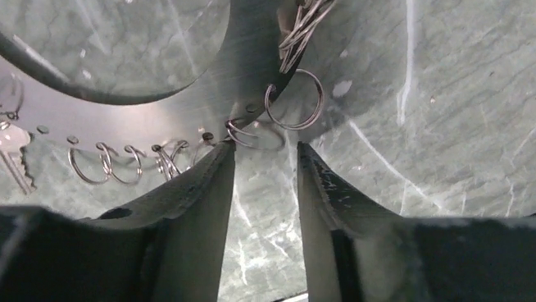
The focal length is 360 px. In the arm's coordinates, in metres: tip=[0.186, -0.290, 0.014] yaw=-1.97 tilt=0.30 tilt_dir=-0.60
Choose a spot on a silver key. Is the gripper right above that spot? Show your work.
Silver key: pixel (6, 149)
Going straight down, the gripper lands at: (264, 140)
Offset right in the picture ≈ -0.113 m
Offset up in the picture ≈ -0.004 m
Picture right, in the arm's axes = (cos(yaw), sin(yaw)) = (cos(-1.97), sin(-1.97)) = (-0.389, -0.921)
Picture up, in the arm's axes = (-sin(yaw), cos(yaw)) = (0.921, -0.389)
Move = offset right × picture right + offset up × picture up = -0.113 × (-0.389, -0.921) + (-0.004) × (0.921, -0.389) = (0.040, 0.106) m
Target = tip + move = (0.186, -0.290) + (0.040, 0.106) = (0.226, -0.184) m
Length of the move = √(0.040² + 0.106²) = 0.113 m
Lined up (within 0.02 m)? 0.113 ≥ 0.02, so no
